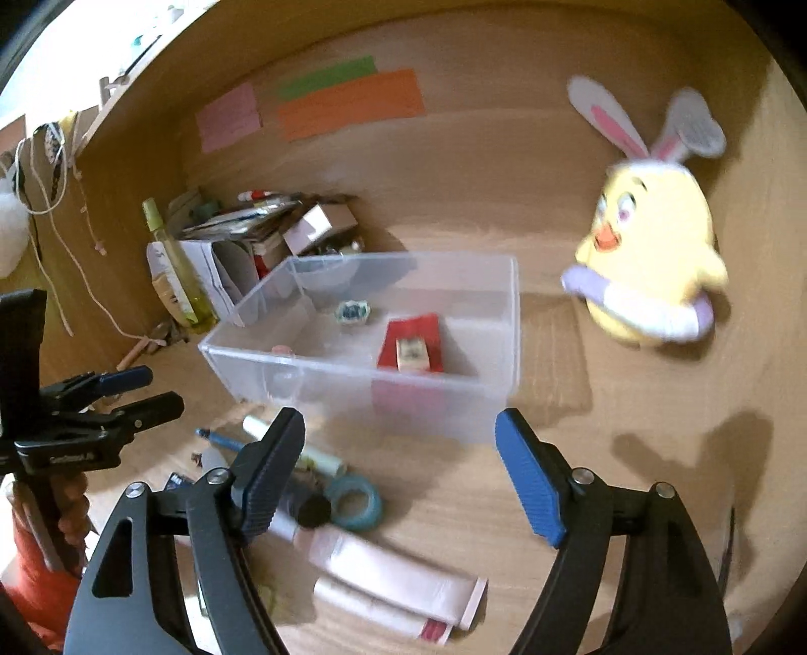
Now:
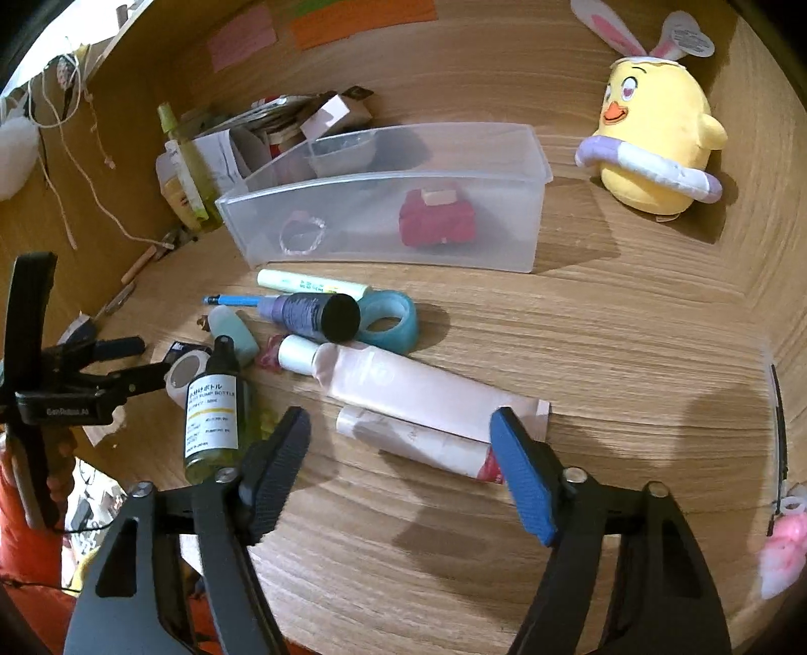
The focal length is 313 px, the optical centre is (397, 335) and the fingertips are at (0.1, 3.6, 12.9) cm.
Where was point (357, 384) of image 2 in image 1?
[329, 559]
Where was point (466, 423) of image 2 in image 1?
[414, 597]
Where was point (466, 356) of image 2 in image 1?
[422, 537]
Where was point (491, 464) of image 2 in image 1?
[428, 630]
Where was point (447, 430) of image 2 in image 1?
[398, 604]
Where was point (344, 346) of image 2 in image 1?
[319, 528]
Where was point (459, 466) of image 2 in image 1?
[406, 630]
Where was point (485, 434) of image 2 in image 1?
[427, 605]
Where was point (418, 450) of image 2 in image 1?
[375, 618]
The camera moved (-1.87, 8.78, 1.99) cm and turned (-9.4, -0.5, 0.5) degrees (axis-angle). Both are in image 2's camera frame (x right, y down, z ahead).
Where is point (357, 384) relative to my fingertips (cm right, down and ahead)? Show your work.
Match in image 1: (329, 559)
Lens distortion: too large to triangulate
Estimated depth ~ 15.5 cm
Right of the camera = (x - centre x) * depth / focal length = (357 - 397) * 15.5 / 313 = -2.0 cm
Down from the camera = (y - centre y) * depth / focal length = (384 - 335) * 15.5 / 313 = 2.4 cm
Offset = (right, down, depth) - fingertips = (-2.0, 2.4, 15.5) - (0.1, 3.6, 12.9) = (-2.1, -1.2, 2.6) cm
If I closed now, would that point be between the fingertips? no
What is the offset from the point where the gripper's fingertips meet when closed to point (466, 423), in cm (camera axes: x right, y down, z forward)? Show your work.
Match in image 1: (414, 597)
Lens distortion: too large to triangulate
Estimated depth ~ 13.1 cm
Right of the camera ~ 3.0 cm
Down from the camera ~ 3.9 cm
Offset = (right, down, depth) - fingertips = (3.0, 3.9, 13.1) - (0.1, 3.6, 12.9) = (2.9, 0.3, 0.2) cm
If I closed now, would that point be between the fingertips? maybe
